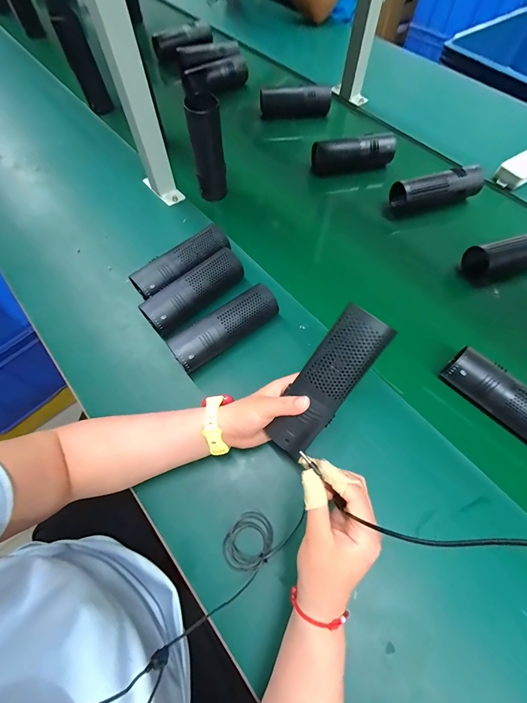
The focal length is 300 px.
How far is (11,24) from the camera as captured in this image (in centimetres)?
103.8

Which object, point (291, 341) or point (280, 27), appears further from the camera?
point (280, 27)

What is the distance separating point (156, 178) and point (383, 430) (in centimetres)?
57.2

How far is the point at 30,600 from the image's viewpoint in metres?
0.210

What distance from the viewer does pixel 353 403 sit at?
403mm

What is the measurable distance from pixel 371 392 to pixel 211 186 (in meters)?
0.476

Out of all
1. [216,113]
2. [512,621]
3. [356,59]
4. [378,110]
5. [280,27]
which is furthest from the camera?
[280,27]

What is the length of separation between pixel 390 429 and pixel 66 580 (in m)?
0.370

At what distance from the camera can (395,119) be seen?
0.818 meters

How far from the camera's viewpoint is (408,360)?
811 millimetres

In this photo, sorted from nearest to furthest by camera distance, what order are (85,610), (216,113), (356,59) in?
(85,610)
(216,113)
(356,59)

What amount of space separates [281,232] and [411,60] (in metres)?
0.558

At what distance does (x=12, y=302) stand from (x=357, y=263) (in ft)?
2.888

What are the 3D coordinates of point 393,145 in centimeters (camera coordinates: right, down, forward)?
(26.7, -42.5, 62.8)

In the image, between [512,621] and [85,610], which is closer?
[85,610]

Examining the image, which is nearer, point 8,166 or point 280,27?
point 8,166

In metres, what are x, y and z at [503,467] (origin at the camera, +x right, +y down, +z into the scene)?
(0.508, 0.246, 0.646)

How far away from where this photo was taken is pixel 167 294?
0.431 metres

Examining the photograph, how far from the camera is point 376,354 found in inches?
11.83

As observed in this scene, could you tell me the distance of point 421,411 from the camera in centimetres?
79.1

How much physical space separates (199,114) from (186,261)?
0.225 metres

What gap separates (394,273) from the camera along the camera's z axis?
0.777 m

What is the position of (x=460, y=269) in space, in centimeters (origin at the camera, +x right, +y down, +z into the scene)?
(35.2, -14.7, 54.6)
